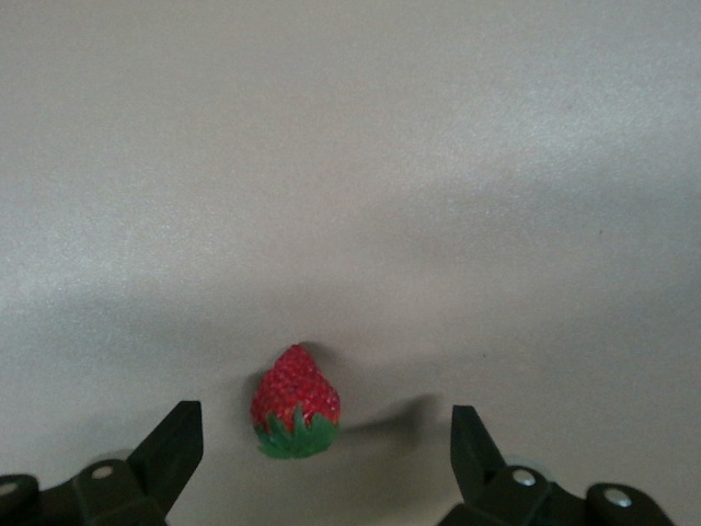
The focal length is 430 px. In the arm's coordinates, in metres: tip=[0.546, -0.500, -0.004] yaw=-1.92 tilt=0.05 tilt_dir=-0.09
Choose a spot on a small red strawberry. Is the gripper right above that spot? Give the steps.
Small red strawberry: at (296, 408)
Spot straight below the gripper: (327, 428)
Gap right in the picture ≈ -0.009 m
Gap up in the picture ≈ 0.016 m
Picture right, in the arm's axes = (cos(yaw), sin(yaw)) = (cos(-1.92), sin(-1.92)) = (-0.342, -0.940)
Picture up, in the arm's axes = (-sin(yaw), cos(yaw)) = (0.940, -0.342)
Move = gap right × picture right + gap up × picture up = -0.009 × (-0.342, -0.940) + 0.016 × (0.940, -0.342) = (0.018, 0.003) m
New position = tip + move = (0.546, -0.500) + (0.018, 0.003) = (0.564, -0.497) m
Distance to move = √(0.018² + 0.003²) = 0.018 m
Lined up (within 0.02 m)? 0.018 < 0.02, so yes
